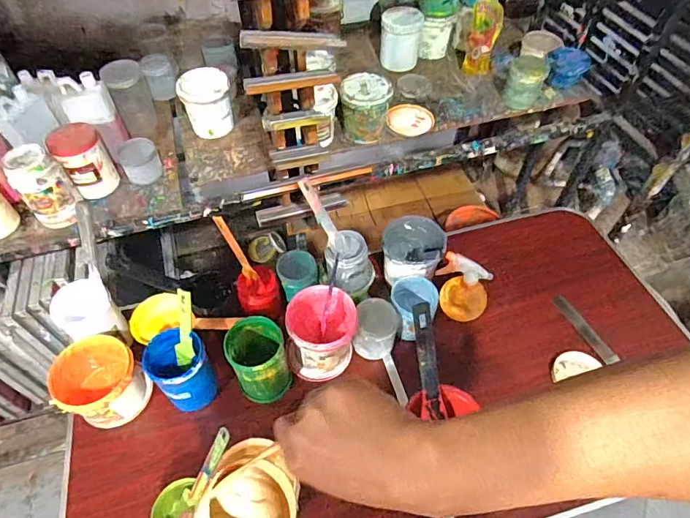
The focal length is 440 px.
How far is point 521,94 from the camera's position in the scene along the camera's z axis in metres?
1.183

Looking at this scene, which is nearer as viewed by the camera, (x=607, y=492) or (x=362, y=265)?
(x=607, y=492)

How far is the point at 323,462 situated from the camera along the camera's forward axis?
0.299m

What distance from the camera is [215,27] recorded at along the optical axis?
1.348 m

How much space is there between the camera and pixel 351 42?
145.7 centimetres

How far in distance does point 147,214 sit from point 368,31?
96.6 cm

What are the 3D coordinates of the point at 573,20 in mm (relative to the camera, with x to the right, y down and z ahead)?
(655, -686, 1298)

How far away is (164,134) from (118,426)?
0.762 metres

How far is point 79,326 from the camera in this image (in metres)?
0.798

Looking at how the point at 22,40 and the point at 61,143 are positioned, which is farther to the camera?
the point at 22,40

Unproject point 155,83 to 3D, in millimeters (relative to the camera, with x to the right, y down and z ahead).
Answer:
(-518, -480, 1194)

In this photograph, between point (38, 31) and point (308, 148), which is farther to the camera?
point (38, 31)

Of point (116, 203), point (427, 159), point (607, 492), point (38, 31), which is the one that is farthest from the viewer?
point (38, 31)

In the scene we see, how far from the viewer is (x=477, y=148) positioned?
3.792ft

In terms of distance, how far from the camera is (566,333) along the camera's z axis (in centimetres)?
91.8

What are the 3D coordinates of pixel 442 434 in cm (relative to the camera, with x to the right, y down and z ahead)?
(5.9, 10.6, 27.0)

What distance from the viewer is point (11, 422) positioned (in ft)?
4.408

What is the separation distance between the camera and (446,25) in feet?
4.321

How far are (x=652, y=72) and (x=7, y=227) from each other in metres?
1.531

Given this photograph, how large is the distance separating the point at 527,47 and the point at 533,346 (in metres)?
0.913

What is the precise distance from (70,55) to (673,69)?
1607 mm

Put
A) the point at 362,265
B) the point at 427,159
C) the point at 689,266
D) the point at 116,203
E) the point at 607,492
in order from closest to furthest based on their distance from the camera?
the point at 607,492 < the point at 362,265 < the point at 116,203 < the point at 427,159 < the point at 689,266

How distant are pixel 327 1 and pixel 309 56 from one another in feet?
0.919
